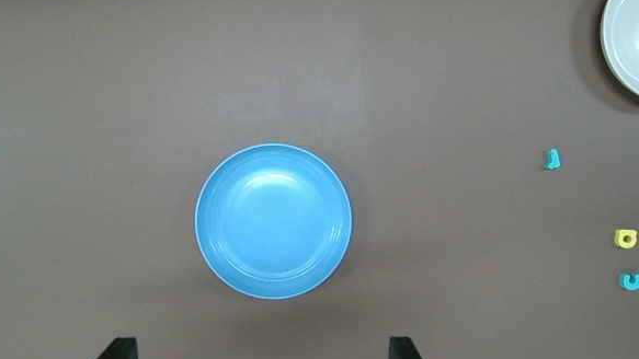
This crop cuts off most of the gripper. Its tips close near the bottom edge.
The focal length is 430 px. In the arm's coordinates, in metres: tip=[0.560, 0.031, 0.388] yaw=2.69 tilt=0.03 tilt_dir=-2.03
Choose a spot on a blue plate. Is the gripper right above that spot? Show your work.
Blue plate: at (272, 208)
Spot straight below the gripper: (284, 214)
Offset right in the image ≈ -0.015 m
Offset up in the image ≈ 0.008 m
Image right, in the arm's axes = (cos(yaw), sin(yaw)) = (cos(2.69), sin(2.69)) = (-0.900, 0.436)
Image up, in the arm's axes = (-sin(yaw), cos(yaw)) = (-0.436, -0.900)
Move = offset right · image right + offset up · image up = -0.015 · (-0.900, 0.436) + 0.008 · (-0.436, -0.900) = (0.010, -0.014) m
New position = tip + move = (0.560, 0.031) + (0.010, -0.014) = (0.570, 0.017) m
Distance to move = √(0.010² + (-0.014)²) = 0.017 m
Lined up (within 0.02 m)? 0.017 < 0.02, so yes
